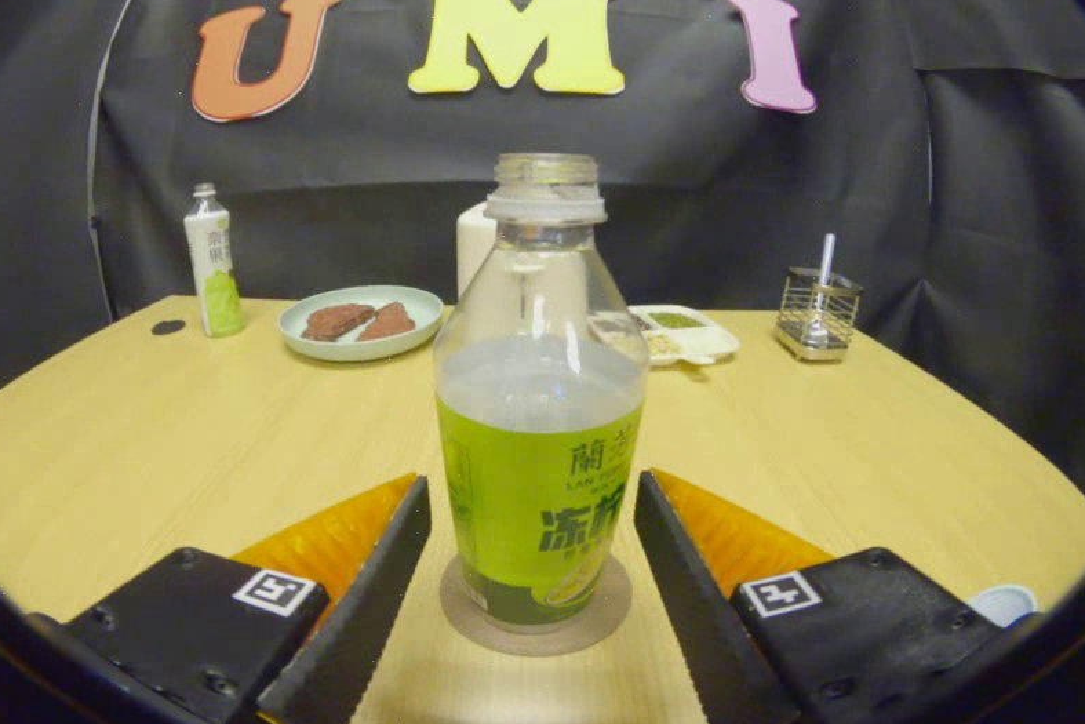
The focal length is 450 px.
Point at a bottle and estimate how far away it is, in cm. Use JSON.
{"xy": [543, 357], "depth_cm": 11.1}
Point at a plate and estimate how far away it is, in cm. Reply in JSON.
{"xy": [341, 350], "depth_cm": 41.2}
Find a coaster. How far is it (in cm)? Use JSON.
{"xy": [567, 637], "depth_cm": 14.8}
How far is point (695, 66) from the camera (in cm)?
57.8
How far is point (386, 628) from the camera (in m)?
0.080
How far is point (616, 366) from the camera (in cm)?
11.5
